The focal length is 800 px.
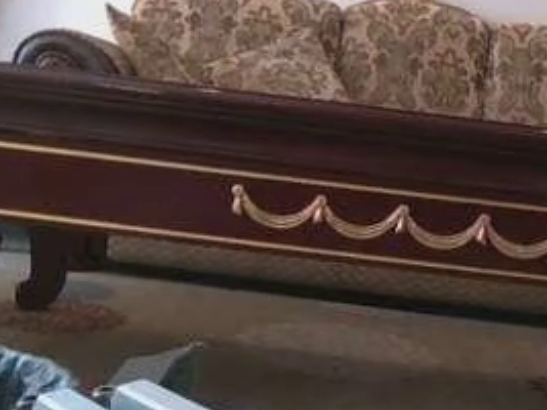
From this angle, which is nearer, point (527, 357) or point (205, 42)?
point (527, 357)

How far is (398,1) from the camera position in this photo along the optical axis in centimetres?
286.0

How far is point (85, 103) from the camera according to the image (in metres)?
1.074

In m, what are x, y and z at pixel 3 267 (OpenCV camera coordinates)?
(-0.720, 0.165, 2.245)

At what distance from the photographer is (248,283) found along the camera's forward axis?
230.6cm

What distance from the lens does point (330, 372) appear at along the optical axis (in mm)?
1607

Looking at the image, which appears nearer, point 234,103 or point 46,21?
point 234,103

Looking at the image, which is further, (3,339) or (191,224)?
(3,339)

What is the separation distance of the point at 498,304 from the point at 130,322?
1013 mm

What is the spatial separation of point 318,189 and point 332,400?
513 millimetres

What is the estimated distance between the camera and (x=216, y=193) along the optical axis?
1.081 metres

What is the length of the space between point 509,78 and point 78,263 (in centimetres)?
153.9

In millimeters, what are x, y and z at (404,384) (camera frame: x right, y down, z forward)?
(257, 348, 1556)

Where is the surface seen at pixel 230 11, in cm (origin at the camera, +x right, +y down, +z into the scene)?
(-14.7, -68.3, 282.8)

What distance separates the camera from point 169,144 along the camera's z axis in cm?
107.9

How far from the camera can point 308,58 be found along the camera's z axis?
2.690 meters

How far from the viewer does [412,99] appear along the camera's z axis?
106.09 inches

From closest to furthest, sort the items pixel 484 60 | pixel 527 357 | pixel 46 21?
pixel 527 357
pixel 484 60
pixel 46 21

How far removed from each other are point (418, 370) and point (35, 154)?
0.930 meters

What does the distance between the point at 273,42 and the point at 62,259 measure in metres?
1.218

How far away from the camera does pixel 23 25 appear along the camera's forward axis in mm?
3215

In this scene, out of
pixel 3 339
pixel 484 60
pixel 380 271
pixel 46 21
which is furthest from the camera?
pixel 46 21

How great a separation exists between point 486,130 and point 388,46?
73.26 inches
